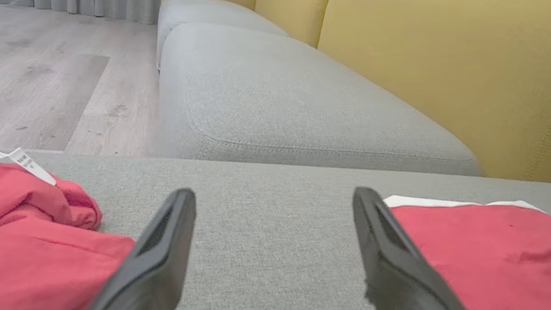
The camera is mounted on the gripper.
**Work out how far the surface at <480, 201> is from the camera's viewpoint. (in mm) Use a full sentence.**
The z-distance from the camera to the surface at <480, 201> is 431 millimetres.

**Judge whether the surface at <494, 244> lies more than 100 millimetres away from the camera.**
Yes

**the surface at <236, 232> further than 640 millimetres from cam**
No

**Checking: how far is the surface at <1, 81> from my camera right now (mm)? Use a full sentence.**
The camera's distance to the surface at <1, 81> comes out to 1569 millimetres.

